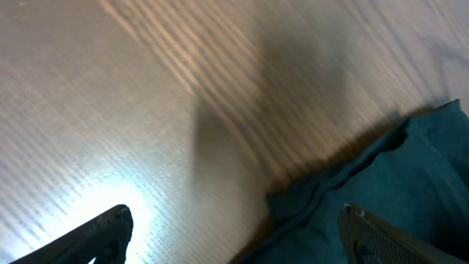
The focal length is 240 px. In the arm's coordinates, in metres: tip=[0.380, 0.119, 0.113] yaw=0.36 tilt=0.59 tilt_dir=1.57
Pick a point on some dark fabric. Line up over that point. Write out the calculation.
Dark fabric: pixel (404, 180)
Spot straight below the gripper: (203, 181)
Gap right in the picture ≈ 0.206 m
Gap up in the picture ≈ 0.000 m
Picture right, in the arm's axes = (cos(yaw), sin(yaw)) = (cos(0.36), sin(0.36)) = (0.936, 0.352)
Picture up, in the arm's axes = (-sin(yaw), cos(yaw)) = (-0.352, 0.936)
Move = gap right × picture right + gap up × picture up = 0.206 × (0.936, 0.352) + 0.000 × (-0.352, 0.936) = (0.193, 0.073) m
Goal = tip + move = (0.380, 0.119) + (0.193, 0.073) = (0.573, 0.192) m
Length of the move = √(0.193² + 0.073²) = 0.206 m
Lined up already (within 0.02 m)? 0.206 ≥ 0.02, so no
